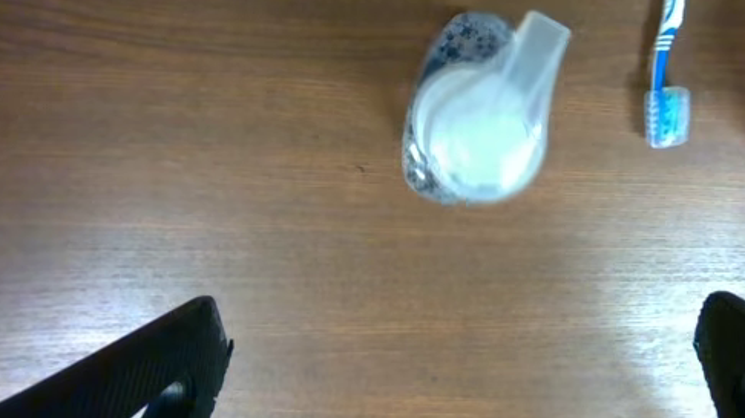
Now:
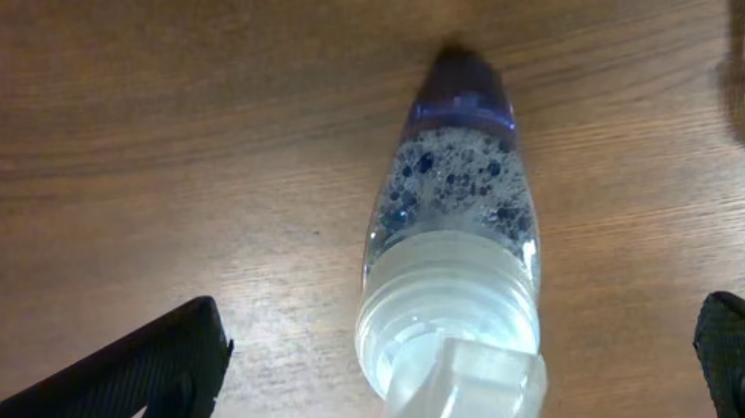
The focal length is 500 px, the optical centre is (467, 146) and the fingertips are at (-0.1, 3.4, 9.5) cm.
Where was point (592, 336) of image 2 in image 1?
[510, 272]
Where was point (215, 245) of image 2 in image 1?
[223, 130]
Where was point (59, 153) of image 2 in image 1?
[117, 21]
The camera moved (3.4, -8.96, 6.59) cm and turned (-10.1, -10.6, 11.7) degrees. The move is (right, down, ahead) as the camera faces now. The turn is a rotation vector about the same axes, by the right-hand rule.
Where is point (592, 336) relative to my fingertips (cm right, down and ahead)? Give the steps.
Match in image 1: (510, 272)
Lens distortion: small
Corrected for the turn = (510, 272) rotated by (10.1, 10.6, -11.7) degrees = (619, 164)
Disparity in y = 164 − 336 = -172 px
Pixels from centre = 164 − 146 = 18 px
Depth = (focal length × move down − pixels from centre × move ahead) ÷ disparity = (500 × (-8.96) − 18 × 6.59) ÷ (-172) = (-4480 − 118.62) ÷ (-172) = -4598.62 ÷ (-172) = 26.7 cm
Right of the camera = (x − centre x) × depth ÷ focal length = (592 − 467) × 26.7 ÷ 500 = 6.7 cm
Down from the camera = (y − centre y) × depth ÷ focal length = (336 − 146) × 26.7 ÷ 500 = 10.1 cm
Offset = (right, down, depth) − fingertips = (6.7, 10.1, 26.7) − (-0.1, 3.4, 9.5) = (6.8, 6.7, 17.2) cm
Would the fingertips close on that exact spot? no
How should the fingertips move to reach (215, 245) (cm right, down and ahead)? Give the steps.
Match in image 1: (223, 130)
Lens distortion: small
Corrected for the turn = (223, 130) rotated by (10.1, 10.6, -11.7) degrees = (320, 83)
Disparity in y = 83 − 245 = -162 px
Pixels from centre = 83 − 146 = -63 px
Depth = (focal length × move down − pixels from centre × move ahead) ÷ disparity = (500 × (-8.96) − (-63) × 6.59) ÷ (-162) = (-4480 − (-415.17)) ÷ (-162) = -4064.83 ÷ (-162) = 25.1 cm
Right of the camera ≈ -12.8 cm
Down from the camera ≈ 5.1 cm
Offset = (right, down, depth) − fingertips = (-12.8, 5.1, 25.1) − (-0.1, 3.4, 9.5) = (-12.7, 1.7, 15.6) cm
Would the fingertips close on that exact spot? no
